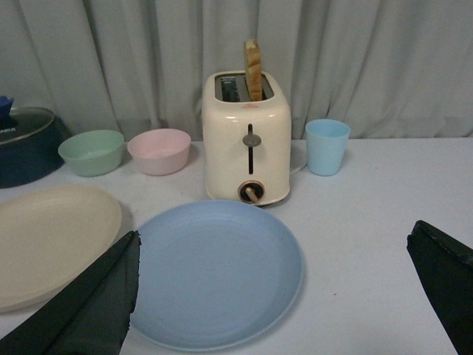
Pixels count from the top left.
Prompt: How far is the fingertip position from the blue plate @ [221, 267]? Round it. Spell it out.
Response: thirty-four centimetres

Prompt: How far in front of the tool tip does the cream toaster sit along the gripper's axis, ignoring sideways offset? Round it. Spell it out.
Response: thirty-three centimetres

